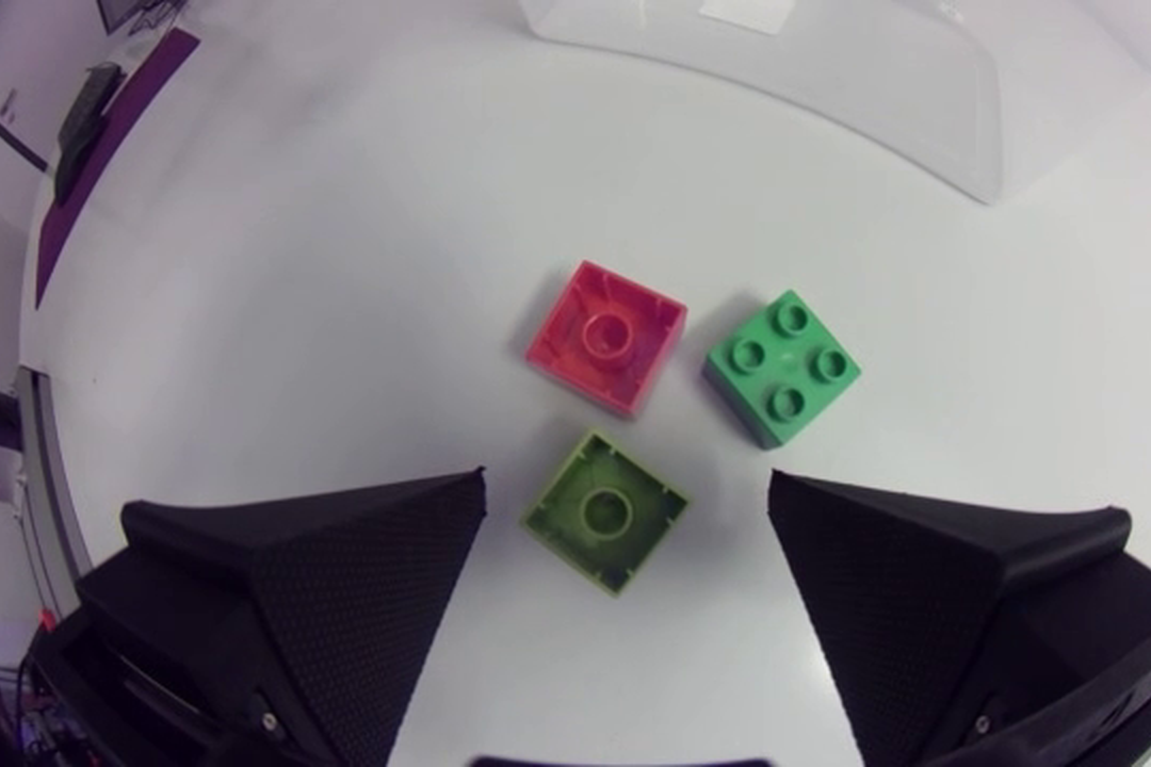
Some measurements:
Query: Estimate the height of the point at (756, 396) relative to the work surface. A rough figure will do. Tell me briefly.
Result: Its height is 2 cm.
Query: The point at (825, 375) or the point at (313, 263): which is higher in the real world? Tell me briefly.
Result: The point at (825, 375) is higher.
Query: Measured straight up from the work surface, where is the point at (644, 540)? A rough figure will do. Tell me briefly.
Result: Its height is 2 cm.
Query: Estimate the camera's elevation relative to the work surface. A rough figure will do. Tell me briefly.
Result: It's 14 cm up.
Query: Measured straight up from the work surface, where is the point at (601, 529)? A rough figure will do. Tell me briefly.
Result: Its height is 2 cm.
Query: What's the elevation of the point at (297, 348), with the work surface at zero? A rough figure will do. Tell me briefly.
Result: It's 0 cm up.
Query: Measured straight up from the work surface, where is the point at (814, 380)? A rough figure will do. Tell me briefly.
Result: It's 2 cm up.
